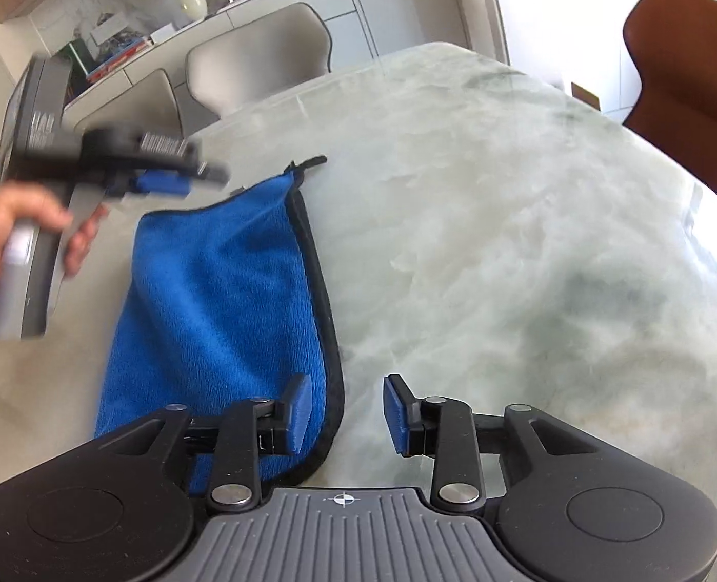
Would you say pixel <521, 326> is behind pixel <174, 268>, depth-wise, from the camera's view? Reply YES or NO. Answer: NO.
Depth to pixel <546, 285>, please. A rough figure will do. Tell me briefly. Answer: Roughly 211 millimeters.
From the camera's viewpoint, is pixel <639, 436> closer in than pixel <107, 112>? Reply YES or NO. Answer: YES.
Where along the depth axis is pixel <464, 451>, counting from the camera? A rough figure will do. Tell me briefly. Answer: Depth: 73 millimeters.
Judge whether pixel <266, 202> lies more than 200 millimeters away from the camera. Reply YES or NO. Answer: YES.
